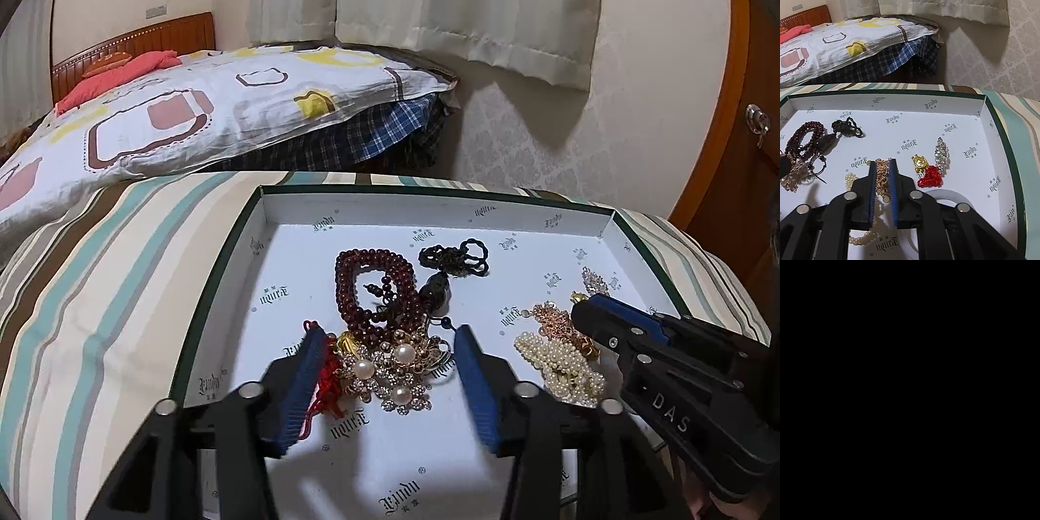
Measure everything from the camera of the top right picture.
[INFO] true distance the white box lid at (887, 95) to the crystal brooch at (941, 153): 10.4 cm.
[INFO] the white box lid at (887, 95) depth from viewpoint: 20.3 cm.
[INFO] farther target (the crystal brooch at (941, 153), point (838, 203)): The crystal brooch at (941, 153).
